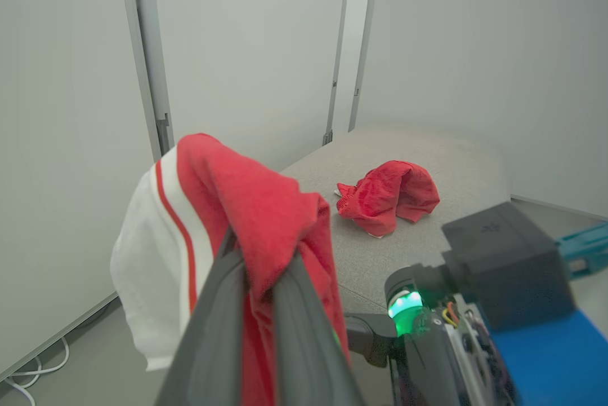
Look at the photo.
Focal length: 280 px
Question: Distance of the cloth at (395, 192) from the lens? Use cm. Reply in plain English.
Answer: From where the picture was taken, the cloth at (395, 192) is about 46.3 cm away.

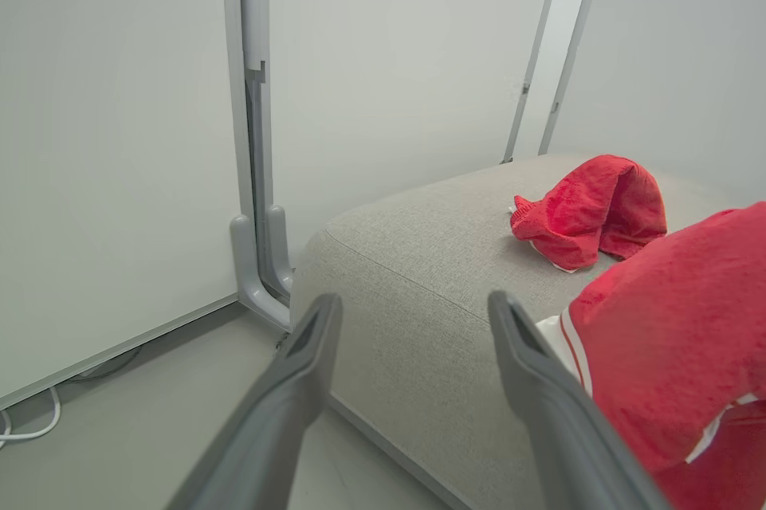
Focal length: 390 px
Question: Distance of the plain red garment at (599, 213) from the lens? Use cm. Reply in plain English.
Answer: From where the picture was taken, the plain red garment at (599, 213) is about 41.8 cm away.

